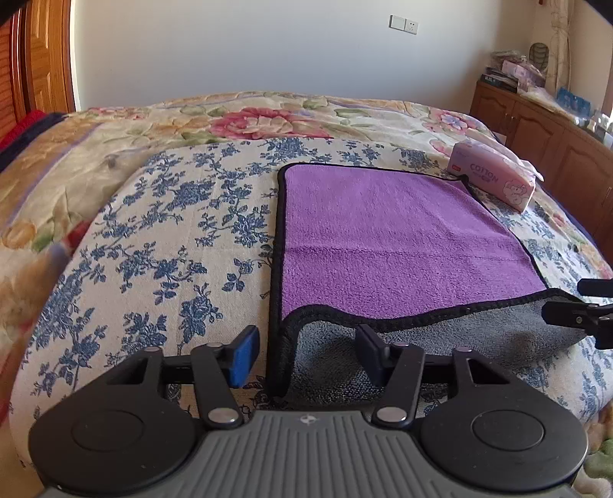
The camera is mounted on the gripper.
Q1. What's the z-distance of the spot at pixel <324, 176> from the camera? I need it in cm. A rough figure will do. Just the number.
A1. 34

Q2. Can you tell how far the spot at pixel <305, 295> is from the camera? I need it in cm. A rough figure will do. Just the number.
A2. 20

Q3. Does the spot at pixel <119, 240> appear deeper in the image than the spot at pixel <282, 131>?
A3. no

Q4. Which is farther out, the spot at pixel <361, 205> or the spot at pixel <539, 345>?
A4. spot at pixel <361, 205>

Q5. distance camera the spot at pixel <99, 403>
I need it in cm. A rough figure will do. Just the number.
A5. 5

